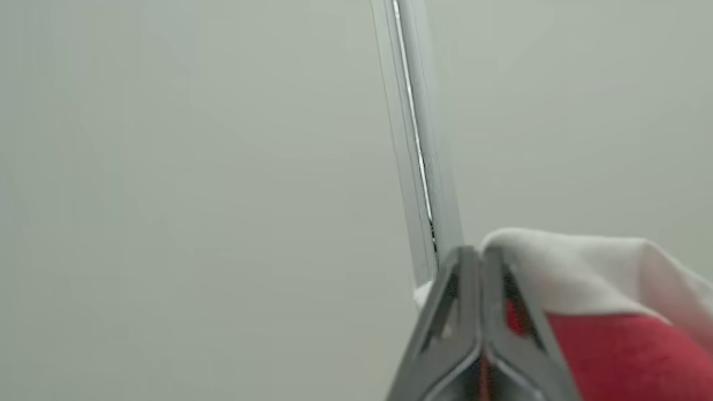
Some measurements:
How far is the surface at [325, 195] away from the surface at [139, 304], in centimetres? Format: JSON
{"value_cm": 19.6}
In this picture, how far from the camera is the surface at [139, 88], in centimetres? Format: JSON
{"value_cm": 58.1}
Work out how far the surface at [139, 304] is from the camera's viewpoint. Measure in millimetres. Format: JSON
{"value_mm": 574}
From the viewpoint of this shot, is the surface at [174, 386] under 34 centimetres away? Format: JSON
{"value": false}
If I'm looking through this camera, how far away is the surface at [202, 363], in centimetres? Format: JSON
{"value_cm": 57.1}
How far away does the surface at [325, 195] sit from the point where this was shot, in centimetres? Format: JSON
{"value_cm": 60.7}
